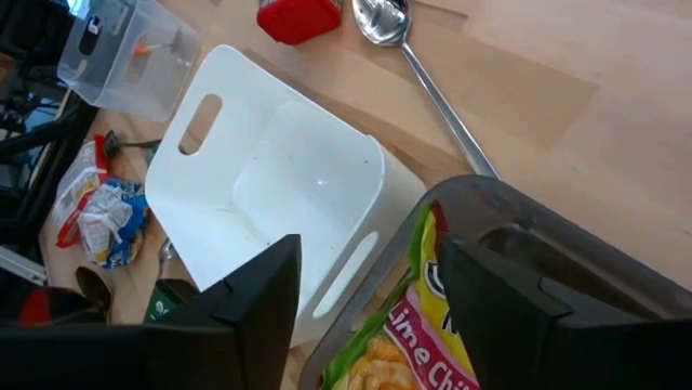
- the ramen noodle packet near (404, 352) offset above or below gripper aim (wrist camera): Down 5.2 cm
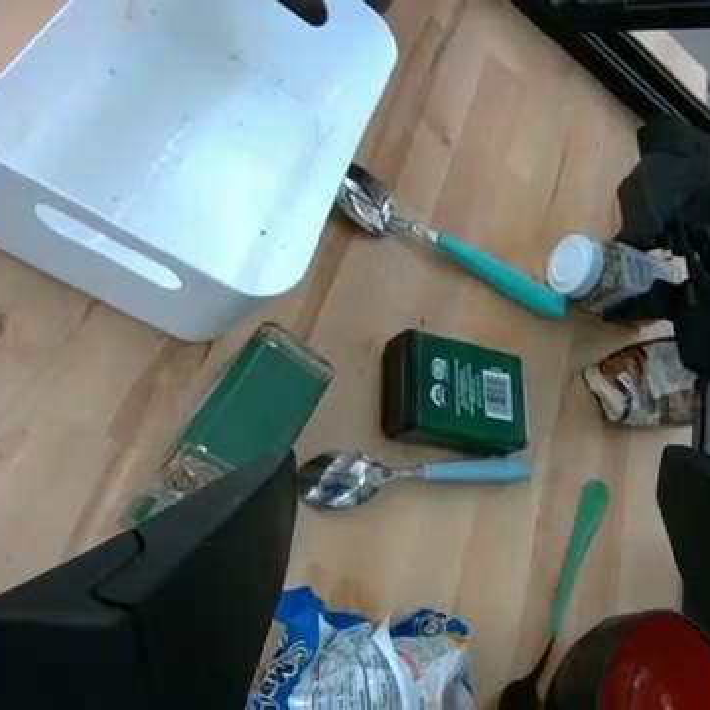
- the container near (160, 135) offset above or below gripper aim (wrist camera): Up 5.3 cm
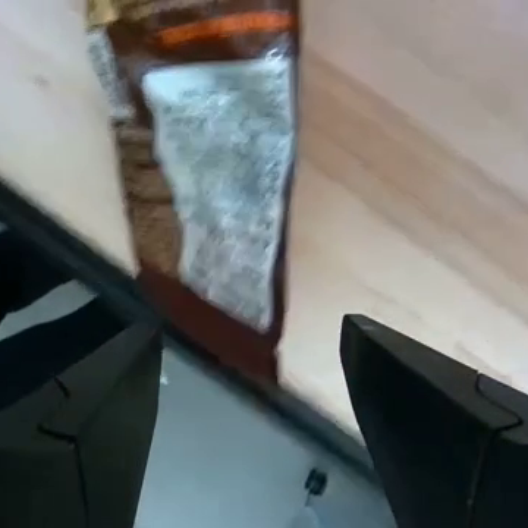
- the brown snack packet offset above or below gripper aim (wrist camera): Up 6.1 cm
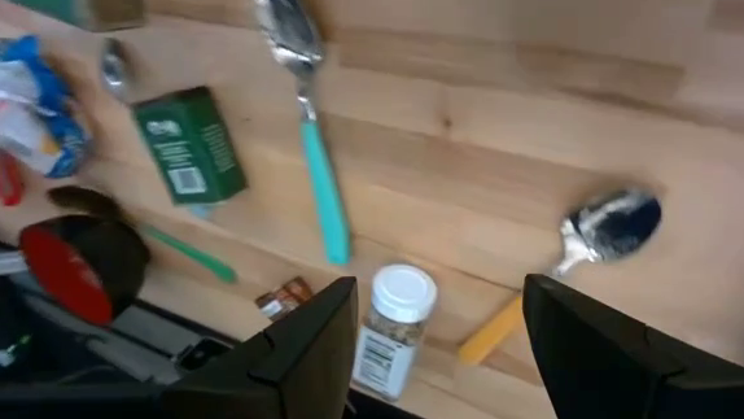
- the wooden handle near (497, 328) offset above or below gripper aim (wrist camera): Down 12.1 cm
